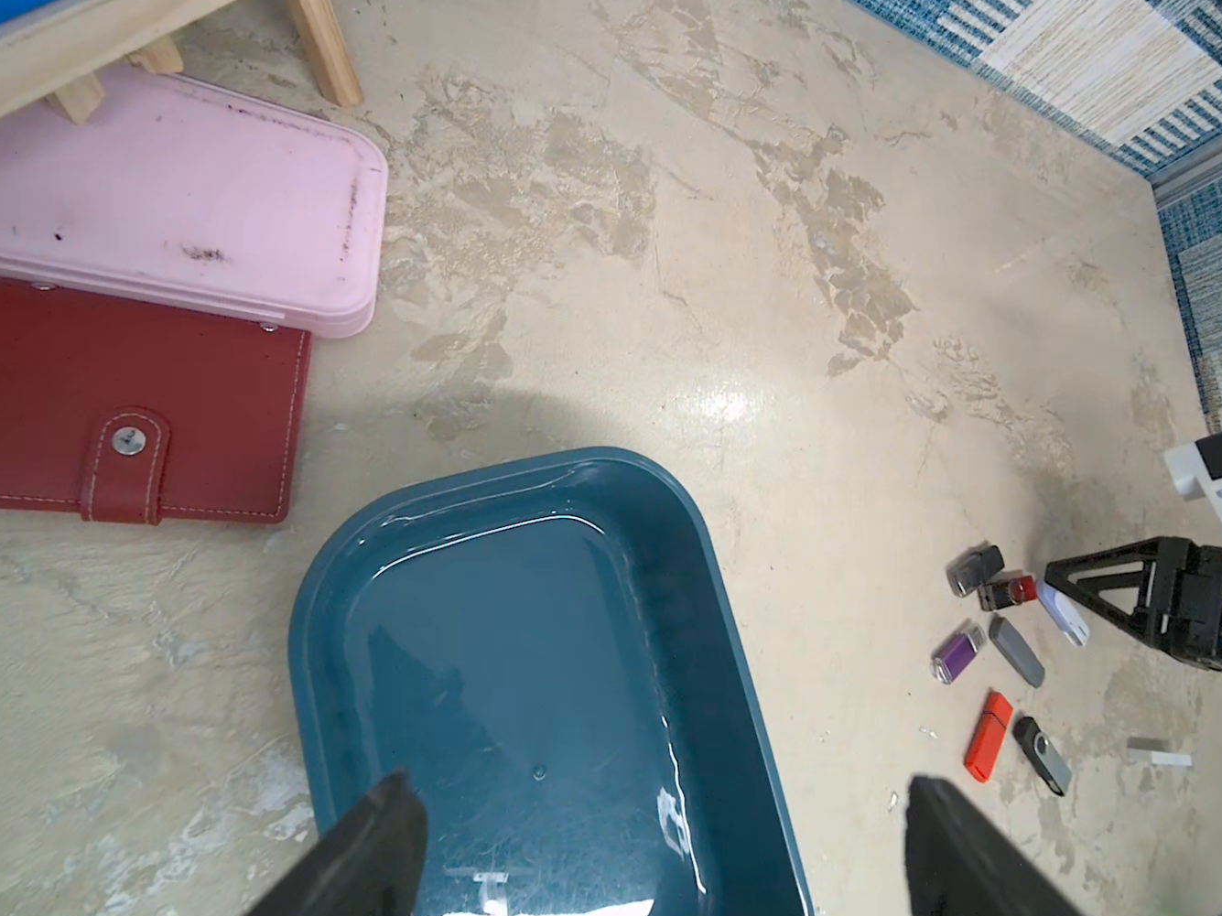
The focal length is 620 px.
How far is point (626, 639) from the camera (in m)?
0.310
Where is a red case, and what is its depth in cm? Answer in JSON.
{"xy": [116, 409], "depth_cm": 22.5}
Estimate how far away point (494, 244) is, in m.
0.331
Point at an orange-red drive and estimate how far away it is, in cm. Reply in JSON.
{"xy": [995, 721], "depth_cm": 41.7}
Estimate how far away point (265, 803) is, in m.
0.233
